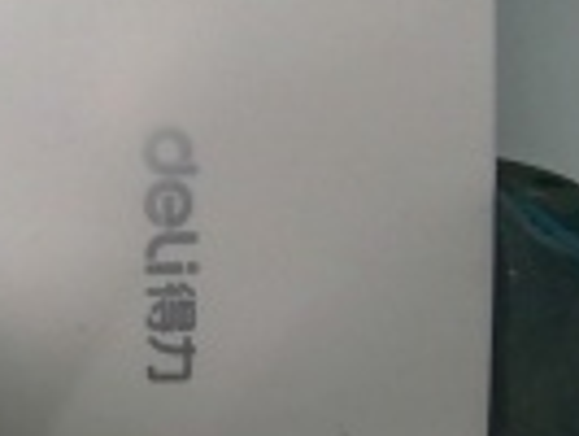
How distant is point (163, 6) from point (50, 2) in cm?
1.2

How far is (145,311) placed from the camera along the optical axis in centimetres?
9.6

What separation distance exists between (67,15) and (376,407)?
0.169 feet

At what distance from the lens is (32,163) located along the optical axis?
0.309 feet

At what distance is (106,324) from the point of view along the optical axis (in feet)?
0.312

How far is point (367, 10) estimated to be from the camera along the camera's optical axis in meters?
0.101

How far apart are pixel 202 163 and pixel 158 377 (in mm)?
22

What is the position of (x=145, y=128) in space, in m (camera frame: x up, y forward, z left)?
(0.009, 0.096, 0.015)

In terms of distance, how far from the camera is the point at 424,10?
0.336 ft

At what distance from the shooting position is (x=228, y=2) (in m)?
0.098

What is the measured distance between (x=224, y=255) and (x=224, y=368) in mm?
12

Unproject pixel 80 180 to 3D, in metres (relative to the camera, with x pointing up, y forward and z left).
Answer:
(0.004, 0.095, 0.021)

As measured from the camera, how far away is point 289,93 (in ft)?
0.326

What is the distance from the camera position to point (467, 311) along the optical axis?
103 mm

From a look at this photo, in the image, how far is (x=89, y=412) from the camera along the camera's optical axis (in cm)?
9.5

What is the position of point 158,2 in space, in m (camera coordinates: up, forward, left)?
(0.022, 0.097, 0.014)
